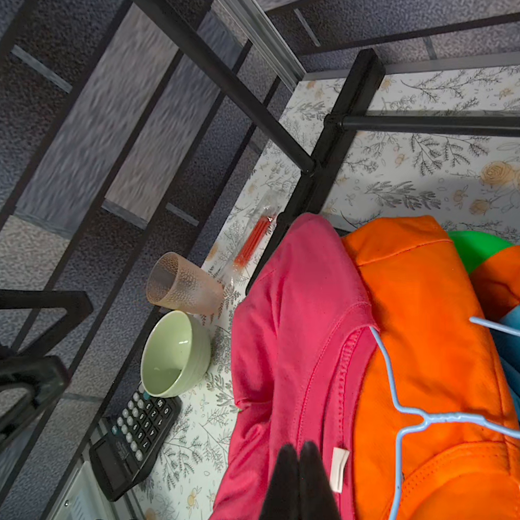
Check the distance from my fingertips to the pink fabric t-shirt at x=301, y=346. Roughly is fine. Use a full sentence.
Answer:
The distance separating the pink fabric t-shirt from the fingertips is 219mm.
